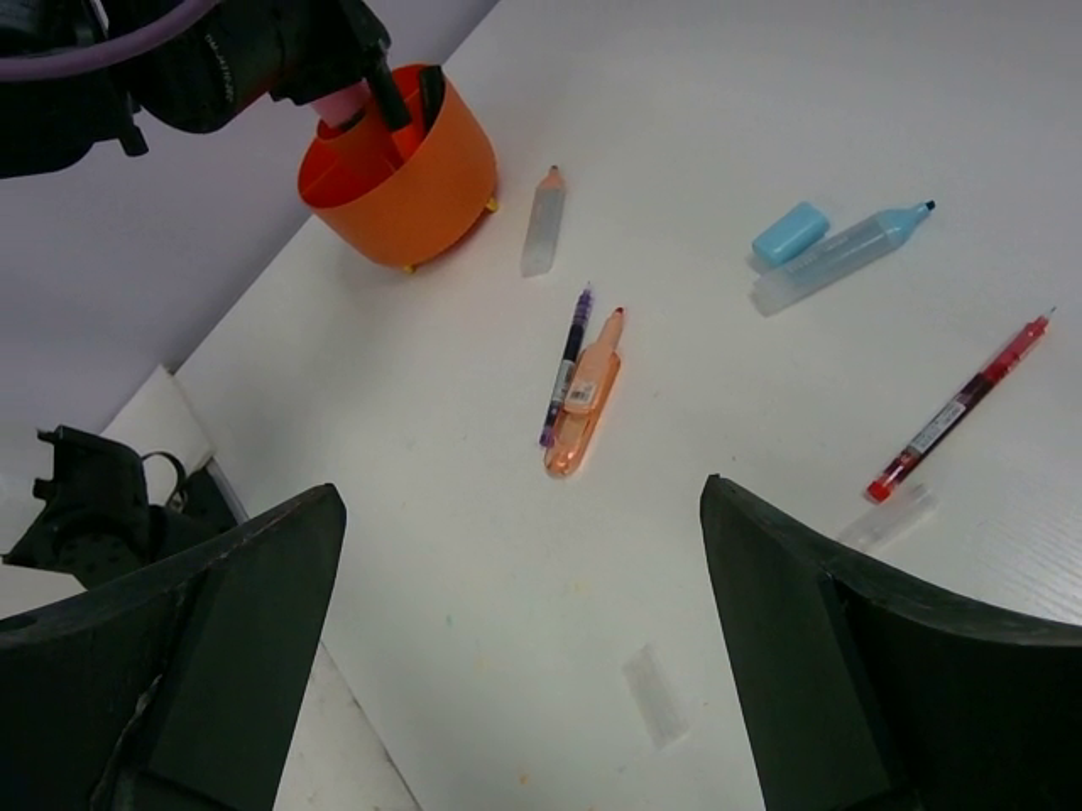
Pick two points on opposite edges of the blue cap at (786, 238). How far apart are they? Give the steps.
True span ≈ 4.3 cm
Edges: (760, 260), (821, 211)
Apparent span = √((821 − 760)² + (260 − 211)²) = 78 px
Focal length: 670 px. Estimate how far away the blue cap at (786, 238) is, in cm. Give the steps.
Depth = focal length × true span ÷ apparent span = 670 × 4.3 ÷ 78 = 36.9 cm
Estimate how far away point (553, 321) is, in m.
0.462
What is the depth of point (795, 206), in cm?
40.7
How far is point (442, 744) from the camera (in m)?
0.360
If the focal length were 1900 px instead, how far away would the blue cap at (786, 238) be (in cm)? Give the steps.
Depth = focal length × true span ÷ apparent span = 1900 × 4.3 ÷ 78 = 104.7 cm
